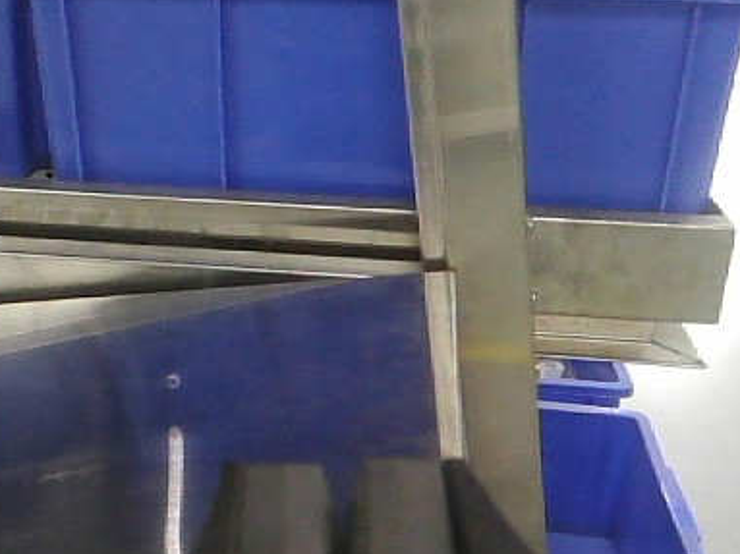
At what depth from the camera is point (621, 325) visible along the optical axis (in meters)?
0.634

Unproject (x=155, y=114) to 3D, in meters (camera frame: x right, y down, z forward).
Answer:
(-0.140, -0.106, 0.618)

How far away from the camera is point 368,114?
1.972ft

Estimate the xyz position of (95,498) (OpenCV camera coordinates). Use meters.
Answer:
(-0.114, 0.092, 0.395)

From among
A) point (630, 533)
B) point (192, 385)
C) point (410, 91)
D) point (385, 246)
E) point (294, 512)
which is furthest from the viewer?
point (630, 533)

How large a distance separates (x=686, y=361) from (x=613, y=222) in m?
0.114

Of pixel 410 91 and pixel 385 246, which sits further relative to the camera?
pixel 385 246

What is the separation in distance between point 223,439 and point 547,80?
30.4cm

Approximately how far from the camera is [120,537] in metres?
0.376

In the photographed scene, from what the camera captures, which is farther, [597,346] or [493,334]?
[597,346]

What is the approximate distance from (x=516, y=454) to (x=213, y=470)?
232 mm

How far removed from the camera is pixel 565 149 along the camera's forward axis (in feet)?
1.966

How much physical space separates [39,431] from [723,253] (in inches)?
15.87

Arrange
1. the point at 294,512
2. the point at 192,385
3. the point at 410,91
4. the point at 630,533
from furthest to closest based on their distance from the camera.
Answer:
1. the point at 630,533
2. the point at 410,91
3. the point at 192,385
4. the point at 294,512

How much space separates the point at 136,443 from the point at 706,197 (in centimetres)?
38.1

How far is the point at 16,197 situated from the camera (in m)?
0.612

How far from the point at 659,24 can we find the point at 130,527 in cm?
40.3

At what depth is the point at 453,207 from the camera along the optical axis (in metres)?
0.541

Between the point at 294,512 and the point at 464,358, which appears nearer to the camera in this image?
the point at 294,512

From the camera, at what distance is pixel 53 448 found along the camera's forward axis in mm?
415

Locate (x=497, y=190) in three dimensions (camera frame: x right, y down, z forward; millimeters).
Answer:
(70, -48, 531)

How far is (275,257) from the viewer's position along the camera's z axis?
0.594 m

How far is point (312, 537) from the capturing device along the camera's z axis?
9.7 centimetres
